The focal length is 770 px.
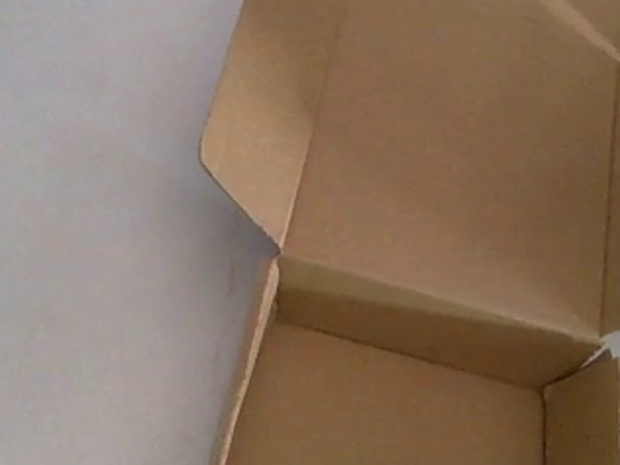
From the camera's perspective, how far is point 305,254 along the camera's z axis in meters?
0.312

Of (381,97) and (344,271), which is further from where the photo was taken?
(381,97)

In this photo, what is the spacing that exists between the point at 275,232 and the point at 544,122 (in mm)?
140

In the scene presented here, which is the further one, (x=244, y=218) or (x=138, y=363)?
(x=244, y=218)

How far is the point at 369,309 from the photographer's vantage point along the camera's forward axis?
327 mm

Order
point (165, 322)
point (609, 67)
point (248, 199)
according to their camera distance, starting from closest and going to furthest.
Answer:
point (248, 199) → point (165, 322) → point (609, 67)

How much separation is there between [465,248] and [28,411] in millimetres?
190

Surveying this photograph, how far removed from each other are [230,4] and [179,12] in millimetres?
30

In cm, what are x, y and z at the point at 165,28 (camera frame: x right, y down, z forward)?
(-7.7, -10.9, 42.3)

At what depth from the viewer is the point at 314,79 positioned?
34.0cm

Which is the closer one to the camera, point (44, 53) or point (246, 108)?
point (246, 108)

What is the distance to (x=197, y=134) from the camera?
393 mm

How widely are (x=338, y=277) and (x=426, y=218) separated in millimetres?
47

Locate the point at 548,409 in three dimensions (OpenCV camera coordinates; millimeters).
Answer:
(111, 82, 350)

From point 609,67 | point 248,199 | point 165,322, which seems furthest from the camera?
point 609,67

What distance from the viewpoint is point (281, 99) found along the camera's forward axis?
329mm

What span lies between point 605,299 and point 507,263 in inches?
1.80

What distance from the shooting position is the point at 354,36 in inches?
13.89

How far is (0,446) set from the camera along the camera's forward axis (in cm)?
30.0

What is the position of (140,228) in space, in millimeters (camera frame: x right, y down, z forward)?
(-77, -2, 359)

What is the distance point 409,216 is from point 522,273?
0.055 m

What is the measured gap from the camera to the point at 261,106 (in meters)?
0.323

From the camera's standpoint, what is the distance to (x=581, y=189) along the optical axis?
346 millimetres
